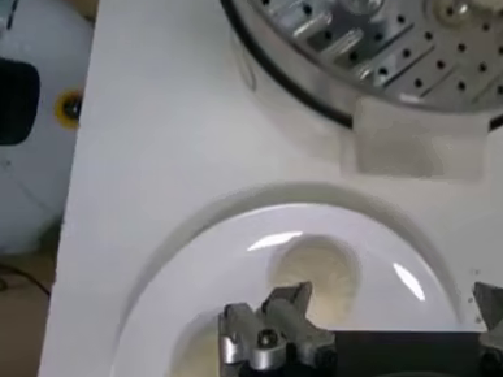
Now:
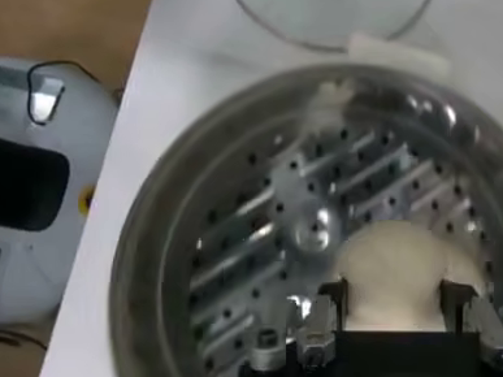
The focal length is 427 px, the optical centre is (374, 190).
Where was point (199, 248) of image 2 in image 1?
out of view
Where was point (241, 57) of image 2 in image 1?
out of view
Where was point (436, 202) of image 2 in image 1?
out of view
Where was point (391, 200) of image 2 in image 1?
out of view
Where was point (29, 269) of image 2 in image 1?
[9, 187]
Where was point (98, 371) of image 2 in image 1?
[135, 150]
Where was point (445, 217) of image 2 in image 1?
out of view
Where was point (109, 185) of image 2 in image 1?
out of view
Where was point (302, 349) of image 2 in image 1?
on the gripper
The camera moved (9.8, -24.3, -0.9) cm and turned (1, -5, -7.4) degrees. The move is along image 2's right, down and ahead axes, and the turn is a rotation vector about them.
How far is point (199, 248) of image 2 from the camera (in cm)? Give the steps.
In image 1: out of view, so can't triangulate
Depth ≈ 32.4 cm
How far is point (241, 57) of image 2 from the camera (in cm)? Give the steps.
In image 1: out of view, so can't triangulate
Depth ≈ 50.3 cm
